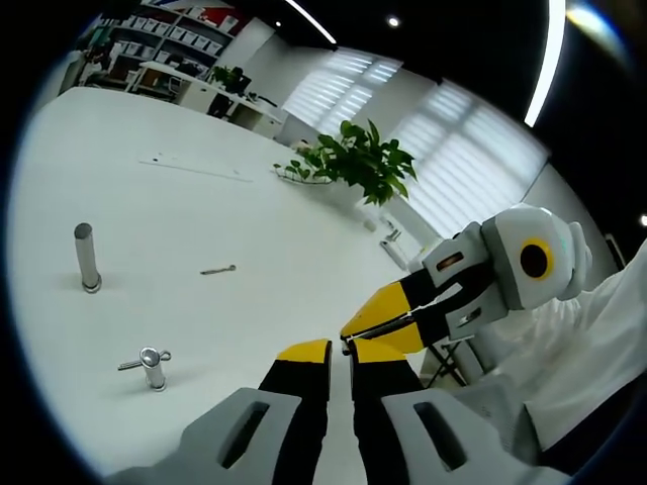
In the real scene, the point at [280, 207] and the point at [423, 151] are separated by 233.7 cm, point to point.
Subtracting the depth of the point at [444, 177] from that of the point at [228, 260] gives -185.9 cm.
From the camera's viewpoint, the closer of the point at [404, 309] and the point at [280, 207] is the point at [404, 309].
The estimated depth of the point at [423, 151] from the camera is 222.9 cm.
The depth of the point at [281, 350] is 21.5 cm.
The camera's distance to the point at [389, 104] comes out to 240.4 cm.
